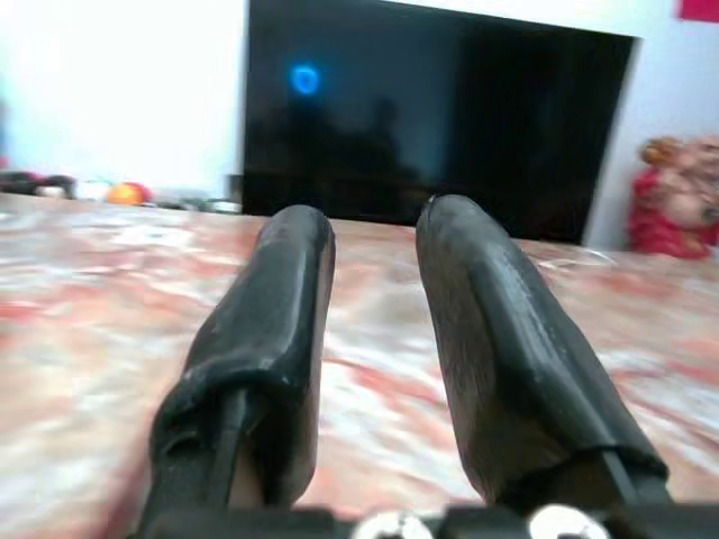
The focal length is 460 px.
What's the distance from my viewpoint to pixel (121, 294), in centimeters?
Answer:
49.6 centimeters.
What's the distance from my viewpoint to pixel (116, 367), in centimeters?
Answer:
36.5 centimeters.
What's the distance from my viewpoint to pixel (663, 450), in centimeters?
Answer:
33.4 centimeters.
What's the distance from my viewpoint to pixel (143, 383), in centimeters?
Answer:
34.9 centimeters.
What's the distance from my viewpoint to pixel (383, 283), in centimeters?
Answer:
59.7 centimeters.
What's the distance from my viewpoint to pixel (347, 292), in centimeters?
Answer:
55.0 centimeters.
